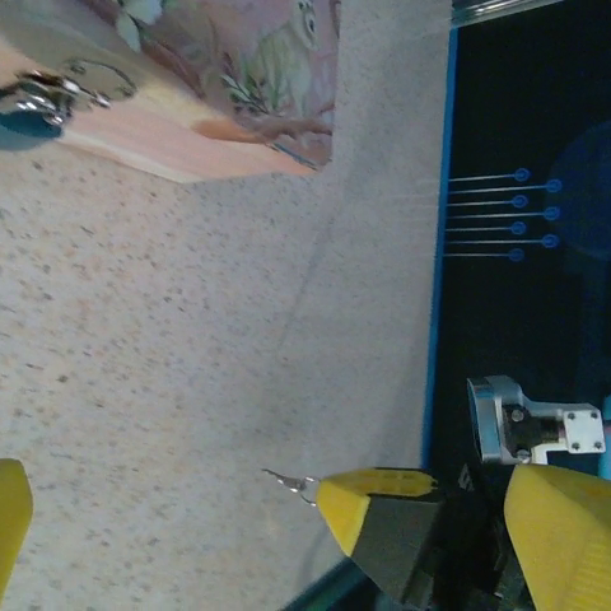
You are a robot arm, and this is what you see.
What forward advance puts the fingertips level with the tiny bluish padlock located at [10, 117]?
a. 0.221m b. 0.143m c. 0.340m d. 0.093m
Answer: d
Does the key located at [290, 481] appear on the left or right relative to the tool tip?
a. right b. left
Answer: a
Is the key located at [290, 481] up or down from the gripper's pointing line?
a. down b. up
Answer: a
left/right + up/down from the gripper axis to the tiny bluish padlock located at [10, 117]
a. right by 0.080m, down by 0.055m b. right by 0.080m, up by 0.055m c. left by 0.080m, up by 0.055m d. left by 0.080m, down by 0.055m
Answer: c
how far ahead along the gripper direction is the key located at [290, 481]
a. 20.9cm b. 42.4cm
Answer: a
